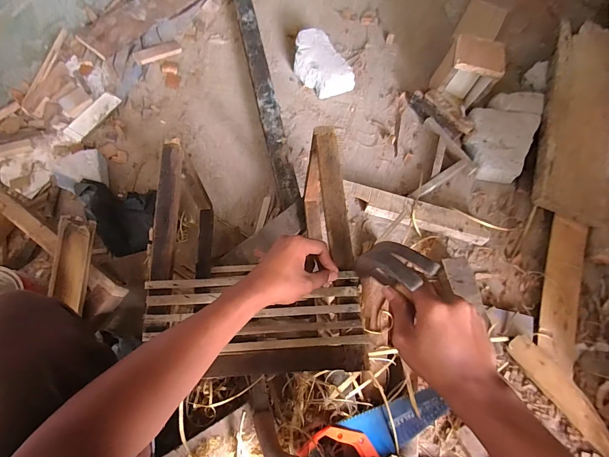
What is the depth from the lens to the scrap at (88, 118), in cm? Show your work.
Edge pixels: (68, 139), (115, 95)
Physical size across the view ≈ 18.4 cm
Size in pixels = √((115 - 68)² + (139 - 95)²) = 64 px
Focal length ≈ 330 px
Distance from the camera = focal length × physical size / size in pixels = 330 × 18.4 / 64 = 94.9 cm
